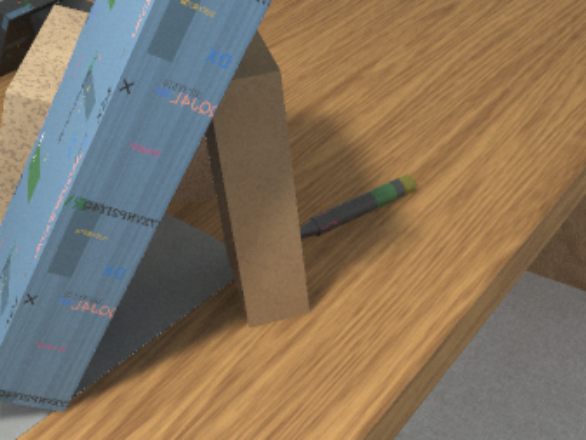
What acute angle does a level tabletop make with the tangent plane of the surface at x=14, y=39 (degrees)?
54°
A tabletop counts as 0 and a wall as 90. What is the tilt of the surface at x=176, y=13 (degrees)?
90°
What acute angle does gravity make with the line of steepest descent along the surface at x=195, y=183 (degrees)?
0°
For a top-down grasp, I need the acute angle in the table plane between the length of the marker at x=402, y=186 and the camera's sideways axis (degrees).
32°
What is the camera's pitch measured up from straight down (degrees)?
54°
